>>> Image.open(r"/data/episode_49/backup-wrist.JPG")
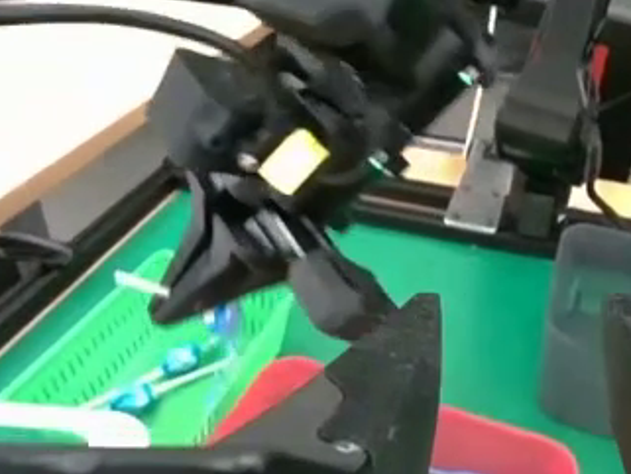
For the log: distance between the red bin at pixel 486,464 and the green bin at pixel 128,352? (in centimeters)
25.5cm.
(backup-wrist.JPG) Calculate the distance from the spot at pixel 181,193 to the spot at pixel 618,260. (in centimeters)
42.0cm.
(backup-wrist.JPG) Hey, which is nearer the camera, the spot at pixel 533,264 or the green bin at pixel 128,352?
The green bin at pixel 128,352.
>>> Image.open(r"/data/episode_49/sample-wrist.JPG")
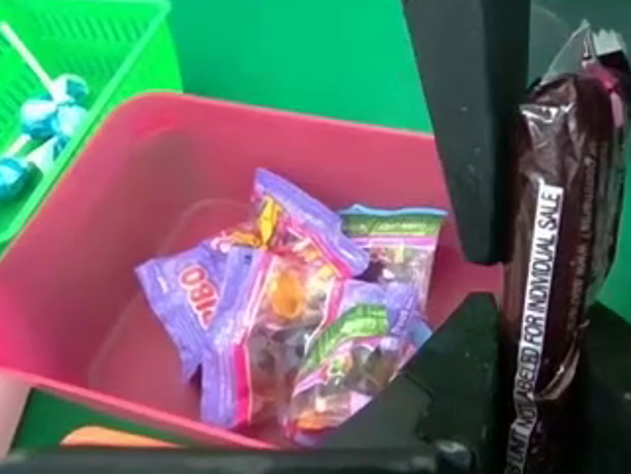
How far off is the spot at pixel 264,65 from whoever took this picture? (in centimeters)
38.5cm.
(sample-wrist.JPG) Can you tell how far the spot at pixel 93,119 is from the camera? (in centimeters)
30.2cm.
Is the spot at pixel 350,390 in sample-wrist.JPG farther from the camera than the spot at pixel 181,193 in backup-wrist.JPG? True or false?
False.
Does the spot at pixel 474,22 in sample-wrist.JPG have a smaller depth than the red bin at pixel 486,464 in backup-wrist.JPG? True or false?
True.
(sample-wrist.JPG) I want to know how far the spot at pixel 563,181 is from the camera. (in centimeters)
7.4cm.
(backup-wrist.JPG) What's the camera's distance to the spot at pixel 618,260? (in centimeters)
46.9cm.
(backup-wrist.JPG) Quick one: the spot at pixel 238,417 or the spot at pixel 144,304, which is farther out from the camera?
The spot at pixel 144,304.
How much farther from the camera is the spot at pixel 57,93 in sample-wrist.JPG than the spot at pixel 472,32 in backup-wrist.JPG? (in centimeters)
9.1cm.
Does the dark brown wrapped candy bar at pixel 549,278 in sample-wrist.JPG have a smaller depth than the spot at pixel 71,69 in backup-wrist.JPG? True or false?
True.
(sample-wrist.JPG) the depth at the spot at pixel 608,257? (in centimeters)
8.2cm.
